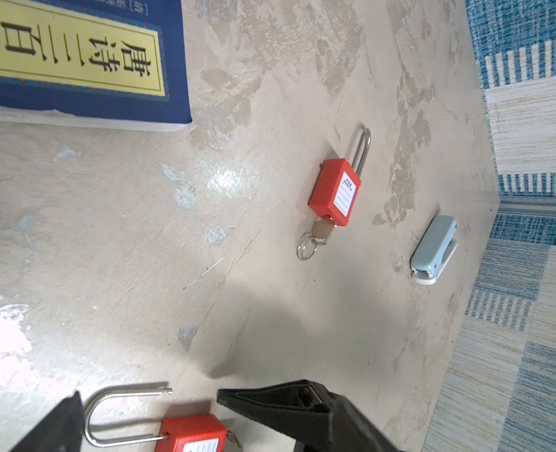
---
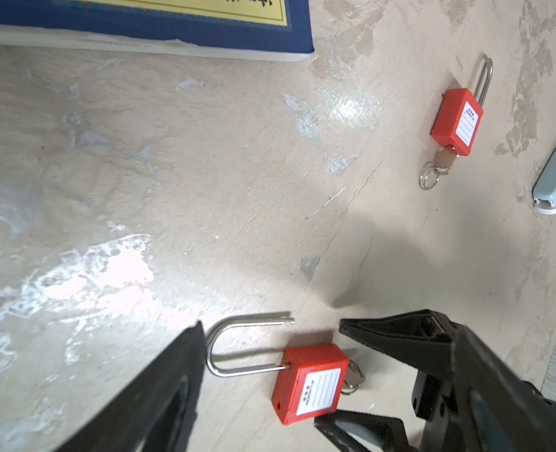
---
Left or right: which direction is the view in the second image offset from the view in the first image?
left
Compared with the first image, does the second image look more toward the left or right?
left
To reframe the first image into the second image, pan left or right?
left
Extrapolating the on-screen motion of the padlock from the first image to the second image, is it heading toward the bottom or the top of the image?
the top
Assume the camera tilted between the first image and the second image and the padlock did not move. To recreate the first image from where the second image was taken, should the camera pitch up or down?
up
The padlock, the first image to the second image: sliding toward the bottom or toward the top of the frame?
toward the top
